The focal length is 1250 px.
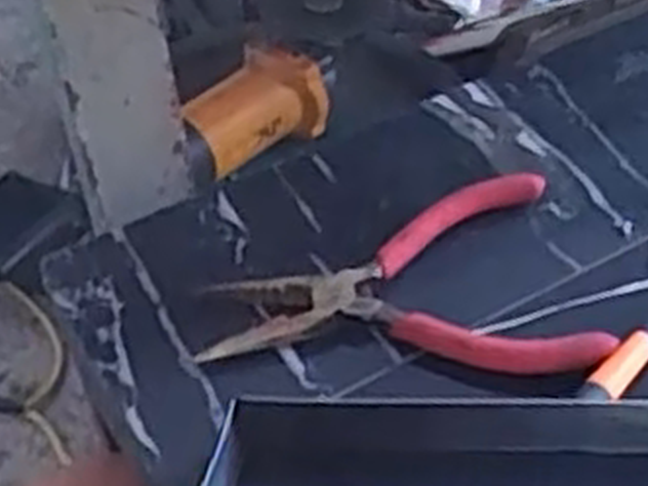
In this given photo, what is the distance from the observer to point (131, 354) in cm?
48.2

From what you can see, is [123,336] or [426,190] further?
[426,190]

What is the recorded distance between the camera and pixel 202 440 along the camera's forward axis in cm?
44.9

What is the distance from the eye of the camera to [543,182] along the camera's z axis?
0.515 metres

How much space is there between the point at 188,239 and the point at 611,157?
18.2 centimetres

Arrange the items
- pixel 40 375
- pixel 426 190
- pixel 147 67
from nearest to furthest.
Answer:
pixel 426 190, pixel 147 67, pixel 40 375

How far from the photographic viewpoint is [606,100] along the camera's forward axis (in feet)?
1.849

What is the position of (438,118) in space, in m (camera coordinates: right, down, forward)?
(0.052, -0.057, 0.568)

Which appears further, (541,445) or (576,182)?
(576,182)

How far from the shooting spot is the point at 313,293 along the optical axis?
0.475 meters

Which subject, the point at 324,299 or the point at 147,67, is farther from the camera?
the point at 147,67

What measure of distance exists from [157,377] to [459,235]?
0.128 metres

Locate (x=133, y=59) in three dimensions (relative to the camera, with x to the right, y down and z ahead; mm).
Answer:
(-88, -86, 602)

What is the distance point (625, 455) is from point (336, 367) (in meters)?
0.111

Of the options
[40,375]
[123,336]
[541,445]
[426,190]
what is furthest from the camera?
[40,375]

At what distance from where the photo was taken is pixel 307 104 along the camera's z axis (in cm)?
93.4

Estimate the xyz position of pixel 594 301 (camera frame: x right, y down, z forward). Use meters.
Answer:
(0.104, 0.023, 0.478)

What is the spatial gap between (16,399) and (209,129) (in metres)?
0.447

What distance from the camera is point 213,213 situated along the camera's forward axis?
52.5 cm

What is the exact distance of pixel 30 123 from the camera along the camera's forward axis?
1.491 meters

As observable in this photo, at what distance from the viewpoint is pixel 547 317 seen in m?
0.469

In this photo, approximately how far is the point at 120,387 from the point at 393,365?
98 millimetres

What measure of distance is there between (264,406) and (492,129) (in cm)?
19.3
